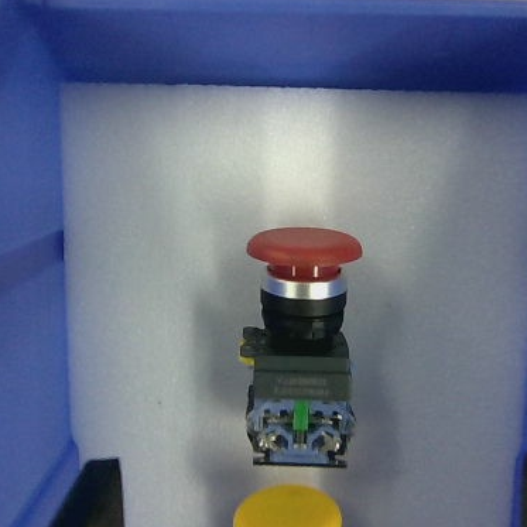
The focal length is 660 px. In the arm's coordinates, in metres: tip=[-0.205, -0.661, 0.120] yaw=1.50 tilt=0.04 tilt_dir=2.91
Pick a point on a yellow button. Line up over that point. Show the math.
Yellow button: at (287, 523)
Where the gripper would land: (305, 396)
Error right in the image ≈ -0.007 m
Error up in the image ≈ -0.050 m
Image right, in the arm's axes = (cos(yaw), sin(yaw)) = (cos(1.50), sin(1.50)) = (0.071, 0.997)
Image up, in the arm's axes = (-sin(yaw), cos(yaw)) = (-0.997, 0.071)
Move = error right × image right + error up × image up = -0.007 × (0.071, 0.997) + (-0.050) × (-0.997, 0.071) = (0.049, -0.011) m
Target = tip + move = (-0.205, -0.661) + (0.049, -0.011) = (-0.156, -0.672) m
Length of the move = √(0.049² + (-0.011)²) = 0.050 m
Lined up before the move (within 0.02 m)? 0.050 ≥ 0.02, so no
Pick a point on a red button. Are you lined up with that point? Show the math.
Red button: at (300, 255)
Where the gripper would land: (305, 396)
Error right in the image ≈ -0.001 m
Error up in the image ≈ 0.047 m
Image right, in the arm's axes = (cos(yaw), sin(yaw)) = (cos(1.50), sin(1.50)) = (0.071, 0.997)
Image up, in the arm's axes = (-sin(yaw), cos(yaw)) = (-0.997, 0.071)
Move = error right × image right + error up × image up = -0.001 × (0.071, 0.997) + 0.047 × (-0.997, 0.071) = (-0.047, 0.002) m
Target = tip + move = (-0.205, -0.661) + (-0.047, 0.002) = (-0.252, -0.659) m
Length of the move = √((-0.047)² + 0.002²) = 0.047 m
Lined up (within 0.02 m)? 0.047 ≥ 0.02, so no
